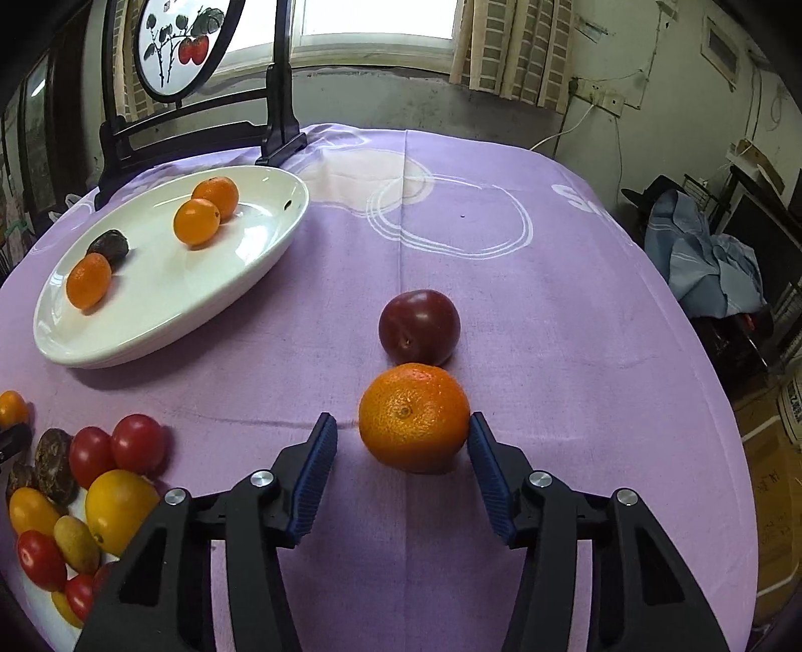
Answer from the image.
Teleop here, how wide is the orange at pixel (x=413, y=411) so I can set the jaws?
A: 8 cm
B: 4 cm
B

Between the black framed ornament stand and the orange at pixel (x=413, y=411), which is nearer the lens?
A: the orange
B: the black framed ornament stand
A

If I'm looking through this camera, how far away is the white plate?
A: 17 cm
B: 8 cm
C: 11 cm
A

